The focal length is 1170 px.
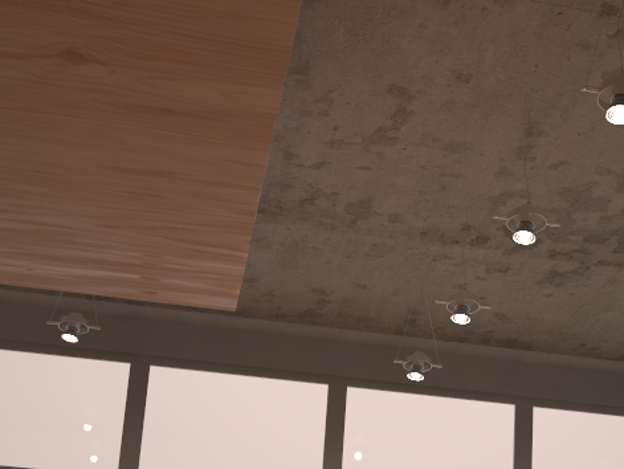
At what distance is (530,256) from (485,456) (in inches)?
55.1

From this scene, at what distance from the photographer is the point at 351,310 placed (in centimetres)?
596

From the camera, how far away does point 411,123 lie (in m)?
4.18

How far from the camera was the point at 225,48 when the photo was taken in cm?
239

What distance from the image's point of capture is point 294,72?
3945 mm

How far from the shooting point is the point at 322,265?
5439 millimetres

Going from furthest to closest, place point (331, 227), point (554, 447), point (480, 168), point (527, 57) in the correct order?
1. point (554, 447)
2. point (331, 227)
3. point (480, 168)
4. point (527, 57)

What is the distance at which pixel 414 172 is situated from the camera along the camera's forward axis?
14.8 feet

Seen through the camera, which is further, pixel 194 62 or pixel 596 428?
pixel 596 428

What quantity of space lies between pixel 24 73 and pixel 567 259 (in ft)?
10.3

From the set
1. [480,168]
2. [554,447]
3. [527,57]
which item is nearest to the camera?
[527,57]

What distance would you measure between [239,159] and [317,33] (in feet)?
3.37

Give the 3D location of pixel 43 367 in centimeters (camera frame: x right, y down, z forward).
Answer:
(-135, 67, 593)

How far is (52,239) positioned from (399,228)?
1970 mm

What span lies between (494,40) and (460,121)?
50 cm

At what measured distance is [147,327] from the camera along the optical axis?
6036 millimetres

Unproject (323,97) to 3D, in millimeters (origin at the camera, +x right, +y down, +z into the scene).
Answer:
(44, -456, 4072)

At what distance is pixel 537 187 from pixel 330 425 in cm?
202

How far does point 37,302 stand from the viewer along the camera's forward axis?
19.9 feet

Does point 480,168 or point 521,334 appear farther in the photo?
point 521,334

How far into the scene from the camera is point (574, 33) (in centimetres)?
361

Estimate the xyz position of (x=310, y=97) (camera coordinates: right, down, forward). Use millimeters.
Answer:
(0, -456, 4080)

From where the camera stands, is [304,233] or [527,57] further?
[304,233]
